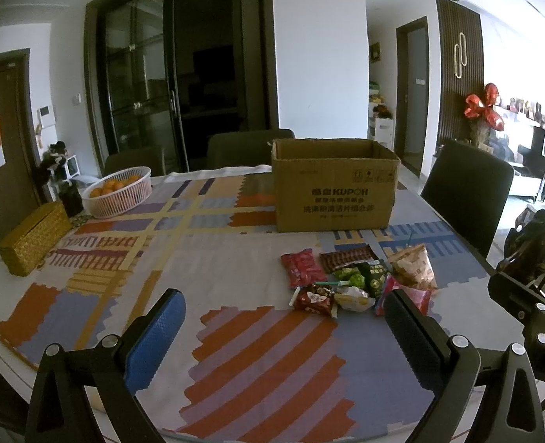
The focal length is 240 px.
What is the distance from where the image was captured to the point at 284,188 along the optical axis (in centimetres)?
42.1

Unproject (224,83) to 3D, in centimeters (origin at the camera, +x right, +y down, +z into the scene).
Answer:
(-36.5, -101.4, 154.7)

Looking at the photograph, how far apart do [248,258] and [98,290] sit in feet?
0.983

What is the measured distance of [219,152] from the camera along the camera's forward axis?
3.139ft

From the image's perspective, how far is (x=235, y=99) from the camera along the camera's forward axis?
1.615 m

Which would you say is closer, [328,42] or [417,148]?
[328,42]

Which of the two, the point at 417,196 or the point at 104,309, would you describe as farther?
the point at 417,196

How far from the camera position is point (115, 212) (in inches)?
23.84

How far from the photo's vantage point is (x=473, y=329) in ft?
0.738

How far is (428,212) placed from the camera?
0.502 m

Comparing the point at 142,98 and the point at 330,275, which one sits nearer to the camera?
the point at 330,275

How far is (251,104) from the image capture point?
62.24 inches

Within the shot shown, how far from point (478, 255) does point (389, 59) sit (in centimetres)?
388.7

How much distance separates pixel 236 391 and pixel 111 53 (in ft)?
7.527

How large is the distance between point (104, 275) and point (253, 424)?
388mm

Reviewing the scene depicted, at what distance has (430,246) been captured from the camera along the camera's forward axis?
39.4 cm

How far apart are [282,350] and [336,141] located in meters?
0.435

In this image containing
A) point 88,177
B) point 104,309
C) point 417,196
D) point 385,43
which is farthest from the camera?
point 385,43

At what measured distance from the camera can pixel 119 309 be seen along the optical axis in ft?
1.037

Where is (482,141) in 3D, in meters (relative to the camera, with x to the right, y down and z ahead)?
(2.385, -0.925, 1.867)

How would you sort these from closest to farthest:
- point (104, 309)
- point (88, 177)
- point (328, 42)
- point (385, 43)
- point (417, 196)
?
point (104, 309)
point (417, 196)
point (328, 42)
point (88, 177)
point (385, 43)

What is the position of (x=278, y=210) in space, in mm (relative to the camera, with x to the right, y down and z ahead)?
(10, -21, 447)

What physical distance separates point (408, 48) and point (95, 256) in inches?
160.17
